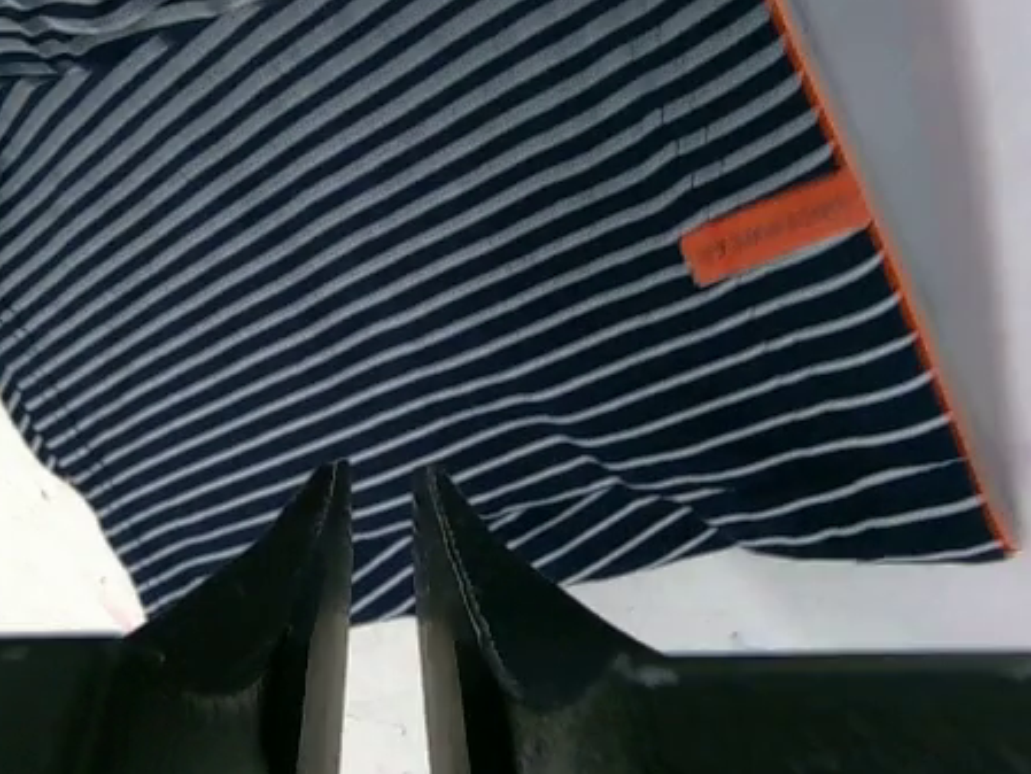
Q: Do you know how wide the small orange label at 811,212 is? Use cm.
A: 1.0 cm
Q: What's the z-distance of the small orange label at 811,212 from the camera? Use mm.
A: 154 mm
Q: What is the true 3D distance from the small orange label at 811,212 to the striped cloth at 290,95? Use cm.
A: 10.3 cm
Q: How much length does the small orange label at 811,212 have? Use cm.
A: 3.1 cm
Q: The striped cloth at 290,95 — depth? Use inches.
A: 7.5 in
